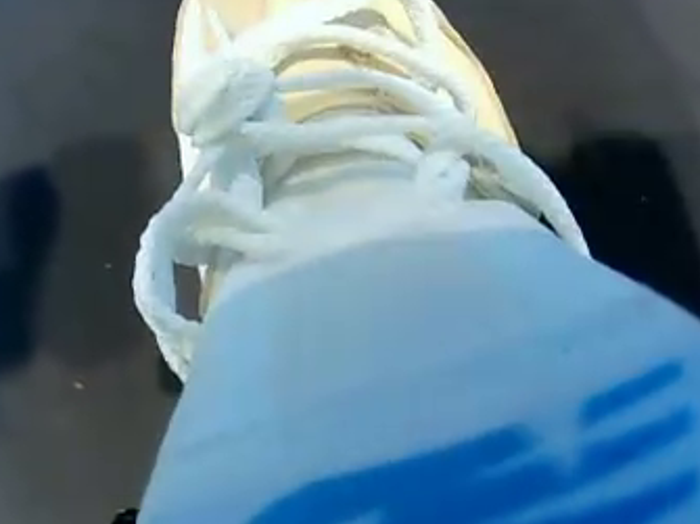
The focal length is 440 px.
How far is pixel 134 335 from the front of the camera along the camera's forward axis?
17.4 centimetres

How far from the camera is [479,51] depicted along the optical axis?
0.165 meters

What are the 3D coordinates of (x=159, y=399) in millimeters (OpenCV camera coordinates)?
(-83, 60, 174)

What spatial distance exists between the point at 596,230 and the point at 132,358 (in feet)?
0.678

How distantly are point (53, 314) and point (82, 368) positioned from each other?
30mm

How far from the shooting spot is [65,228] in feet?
0.569

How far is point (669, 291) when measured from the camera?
0.538 ft

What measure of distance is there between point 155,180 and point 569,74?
183 mm

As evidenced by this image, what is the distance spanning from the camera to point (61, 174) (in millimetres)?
173

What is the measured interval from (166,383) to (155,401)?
11mm

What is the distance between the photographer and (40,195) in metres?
0.174

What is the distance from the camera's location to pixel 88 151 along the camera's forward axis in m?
0.172

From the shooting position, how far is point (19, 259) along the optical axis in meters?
0.175

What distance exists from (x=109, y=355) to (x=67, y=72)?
0.466ft

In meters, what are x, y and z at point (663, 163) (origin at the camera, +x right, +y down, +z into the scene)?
(0.145, -0.048, 0.162)

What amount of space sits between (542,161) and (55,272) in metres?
0.221

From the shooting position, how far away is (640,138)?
0.163m

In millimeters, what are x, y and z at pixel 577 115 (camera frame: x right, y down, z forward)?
(98, -64, 164)
